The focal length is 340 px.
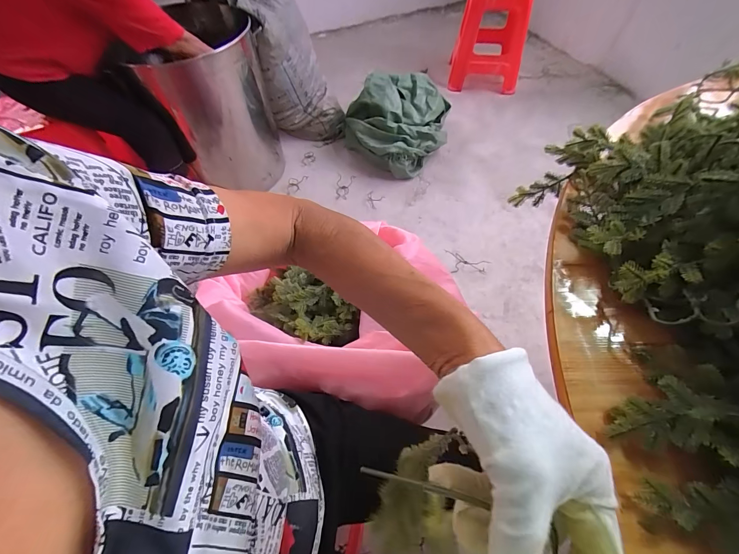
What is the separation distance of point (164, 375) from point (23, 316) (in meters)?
0.065

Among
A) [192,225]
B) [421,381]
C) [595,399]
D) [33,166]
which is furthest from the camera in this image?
[421,381]

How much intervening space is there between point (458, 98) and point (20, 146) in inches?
88.03

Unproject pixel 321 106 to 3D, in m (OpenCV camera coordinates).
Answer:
(-0.232, -0.824, 1.624)

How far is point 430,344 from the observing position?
0.688ft

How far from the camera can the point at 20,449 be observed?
0.143 m

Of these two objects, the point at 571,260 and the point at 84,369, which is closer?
the point at 84,369

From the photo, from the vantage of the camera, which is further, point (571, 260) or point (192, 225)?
point (571, 260)

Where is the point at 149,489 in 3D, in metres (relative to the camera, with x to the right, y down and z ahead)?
(-0.115, 0.111, 0.176)

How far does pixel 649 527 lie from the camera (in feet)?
0.781

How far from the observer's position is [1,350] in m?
0.143

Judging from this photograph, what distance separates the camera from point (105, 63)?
104.4 cm

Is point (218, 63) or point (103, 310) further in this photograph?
point (218, 63)

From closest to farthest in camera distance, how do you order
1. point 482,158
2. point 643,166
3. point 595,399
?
1. point 595,399
2. point 643,166
3. point 482,158

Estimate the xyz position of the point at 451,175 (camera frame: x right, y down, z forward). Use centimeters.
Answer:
(37.6, -46.1, 153.0)

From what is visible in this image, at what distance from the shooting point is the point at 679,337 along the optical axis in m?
0.299

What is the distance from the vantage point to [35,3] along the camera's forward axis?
35.81 inches

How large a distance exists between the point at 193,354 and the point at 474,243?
1.296m

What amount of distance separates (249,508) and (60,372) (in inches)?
6.04

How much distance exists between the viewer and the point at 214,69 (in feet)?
3.692

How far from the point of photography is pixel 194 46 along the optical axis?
1043 millimetres

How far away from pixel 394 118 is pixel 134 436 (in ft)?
4.973

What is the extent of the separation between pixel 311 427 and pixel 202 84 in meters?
1.210
